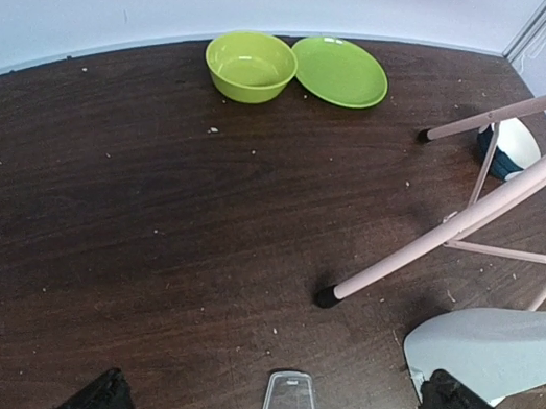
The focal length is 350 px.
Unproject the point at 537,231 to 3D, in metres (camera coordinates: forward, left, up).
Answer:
(0.453, -0.422, -0.040)

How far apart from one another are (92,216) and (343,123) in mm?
329

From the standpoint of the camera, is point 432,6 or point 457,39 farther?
point 457,39

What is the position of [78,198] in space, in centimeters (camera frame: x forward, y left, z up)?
(33.7, 20.7, 0.7)

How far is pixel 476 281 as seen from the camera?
38.9 centimetres

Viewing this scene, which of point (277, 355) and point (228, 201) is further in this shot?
point (228, 201)

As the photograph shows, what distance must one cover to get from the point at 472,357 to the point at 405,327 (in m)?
0.102

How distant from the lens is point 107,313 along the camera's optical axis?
0.294m

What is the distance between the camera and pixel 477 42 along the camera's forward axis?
66.7 centimetres

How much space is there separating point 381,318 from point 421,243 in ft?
0.411

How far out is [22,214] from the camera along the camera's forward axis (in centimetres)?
31.5

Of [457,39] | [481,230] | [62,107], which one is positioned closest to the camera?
[62,107]

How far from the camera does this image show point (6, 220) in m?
0.308

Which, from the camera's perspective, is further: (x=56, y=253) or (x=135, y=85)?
(x=135, y=85)

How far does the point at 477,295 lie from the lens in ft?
1.247

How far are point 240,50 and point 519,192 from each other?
0.374 metres

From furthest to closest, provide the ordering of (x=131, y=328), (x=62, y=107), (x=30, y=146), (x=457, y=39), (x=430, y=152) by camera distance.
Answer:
(x=457, y=39) > (x=430, y=152) > (x=62, y=107) > (x=30, y=146) > (x=131, y=328)

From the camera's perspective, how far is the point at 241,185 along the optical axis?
1.255ft

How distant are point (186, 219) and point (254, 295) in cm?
10.3

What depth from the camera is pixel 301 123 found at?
0.439 meters

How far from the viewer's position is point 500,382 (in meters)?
0.218

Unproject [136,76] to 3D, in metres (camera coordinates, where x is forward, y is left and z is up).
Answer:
(0.426, 0.182, 0.171)

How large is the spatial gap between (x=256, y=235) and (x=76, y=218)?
190mm
